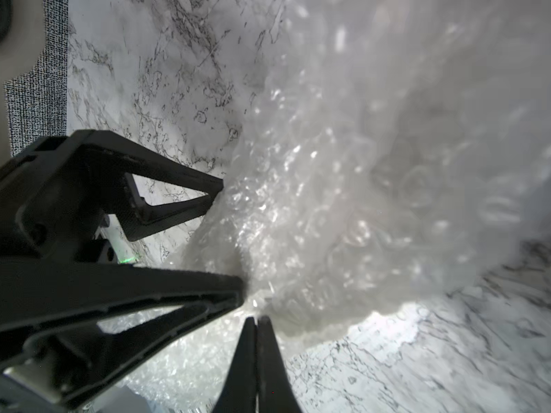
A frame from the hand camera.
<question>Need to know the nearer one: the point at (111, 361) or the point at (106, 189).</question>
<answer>The point at (111, 361).</answer>
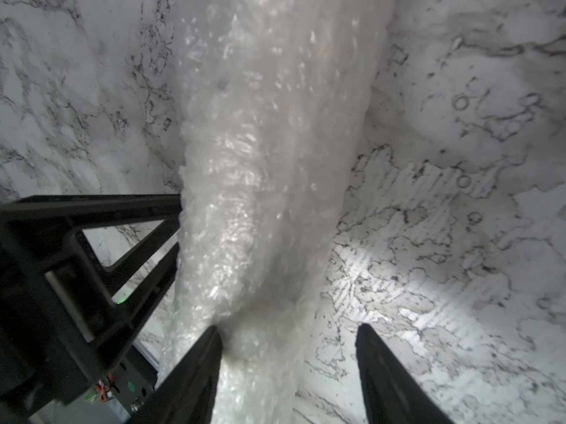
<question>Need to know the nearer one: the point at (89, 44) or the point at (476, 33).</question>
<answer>The point at (476, 33).</answer>
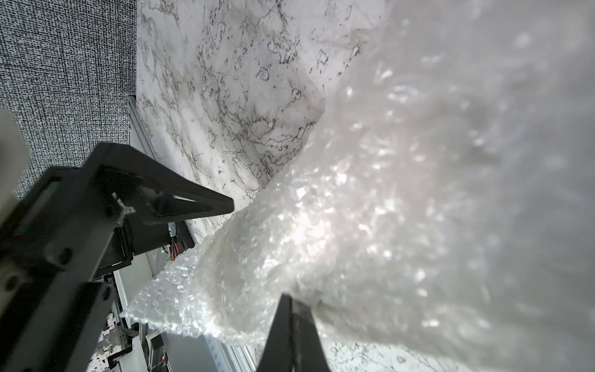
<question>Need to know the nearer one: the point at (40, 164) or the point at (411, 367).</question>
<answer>The point at (411, 367).</answer>
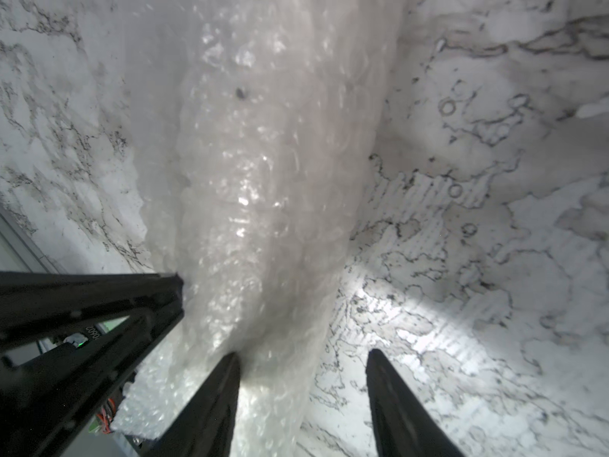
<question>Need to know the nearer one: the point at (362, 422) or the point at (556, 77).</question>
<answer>The point at (556, 77).</answer>
